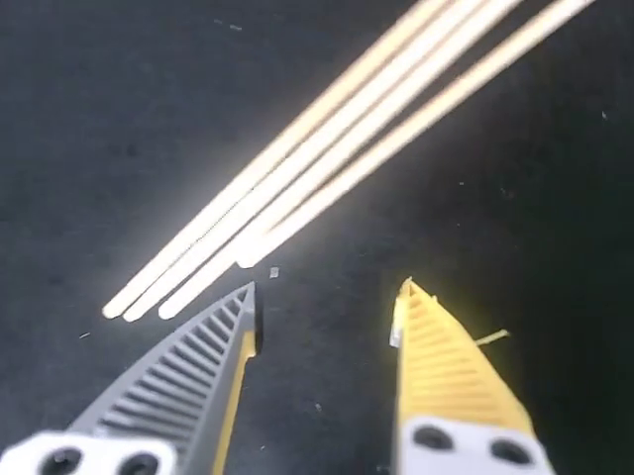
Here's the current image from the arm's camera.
measured depth of the spot at pixel (525, 409) (inches)	6.8
the loose chopsticks near (327, 149) depth (from camera) (inches)	6.2
direct distance the loose chopsticks near (327, 149)–the spot at pixel (302, 323) (inches)	2.5
true distance the spot at pixel (218, 388) to the spot at pixel (525, 409) (inches)	5.3
depth at the spot at pixel (218, 388) (inches)	3.6
the spot at pixel (590, 209) z distance from camera (inches)	6.1
the spot at pixel (98, 395) depth value (inches)	7.0
